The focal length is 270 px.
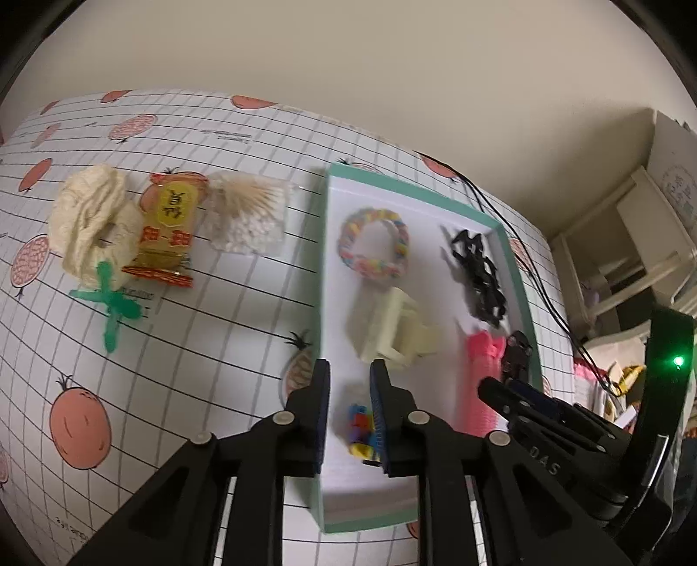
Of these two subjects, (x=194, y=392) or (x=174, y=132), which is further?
(x=174, y=132)

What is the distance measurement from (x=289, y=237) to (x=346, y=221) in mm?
57

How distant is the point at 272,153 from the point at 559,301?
18.54 inches

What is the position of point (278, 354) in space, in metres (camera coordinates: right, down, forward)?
(-0.047, 0.038, 0.177)

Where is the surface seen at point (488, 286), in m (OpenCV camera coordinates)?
(0.140, -0.013, 0.239)

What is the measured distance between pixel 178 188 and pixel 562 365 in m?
0.492

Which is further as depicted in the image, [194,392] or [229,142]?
[229,142]

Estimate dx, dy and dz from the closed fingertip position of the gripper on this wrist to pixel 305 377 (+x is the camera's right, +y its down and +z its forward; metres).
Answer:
(-0.028, 0.019, 0.046)

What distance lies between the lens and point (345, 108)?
324 mm

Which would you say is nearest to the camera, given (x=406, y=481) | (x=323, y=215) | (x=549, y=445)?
(x=549, y=445)

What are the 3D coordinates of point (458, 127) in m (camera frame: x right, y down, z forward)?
(0.176, -0.271, 0.330)

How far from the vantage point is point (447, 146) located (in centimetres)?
36.6

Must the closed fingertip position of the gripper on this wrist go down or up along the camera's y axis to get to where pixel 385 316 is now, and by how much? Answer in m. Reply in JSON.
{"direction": "up", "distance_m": 0.023}

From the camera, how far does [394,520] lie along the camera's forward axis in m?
0.130

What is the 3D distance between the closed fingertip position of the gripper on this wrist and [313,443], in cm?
6.6

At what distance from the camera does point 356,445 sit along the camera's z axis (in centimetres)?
14.3

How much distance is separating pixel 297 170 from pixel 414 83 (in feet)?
0.758

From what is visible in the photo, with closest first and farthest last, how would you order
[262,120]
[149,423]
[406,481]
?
[149,423], [406,481], [262,120]

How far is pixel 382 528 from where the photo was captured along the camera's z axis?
5.11 inches

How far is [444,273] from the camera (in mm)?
255

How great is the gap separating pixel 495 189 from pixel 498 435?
49.0 centimetres

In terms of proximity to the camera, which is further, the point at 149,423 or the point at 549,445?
the point at 149,423

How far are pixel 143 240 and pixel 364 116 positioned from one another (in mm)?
346

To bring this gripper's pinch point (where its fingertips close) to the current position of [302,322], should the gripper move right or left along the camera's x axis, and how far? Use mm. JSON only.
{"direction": "left", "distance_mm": 32}

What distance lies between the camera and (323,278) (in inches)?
7.04

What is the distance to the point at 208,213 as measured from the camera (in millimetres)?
179

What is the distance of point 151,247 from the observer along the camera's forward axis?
5.69 inches
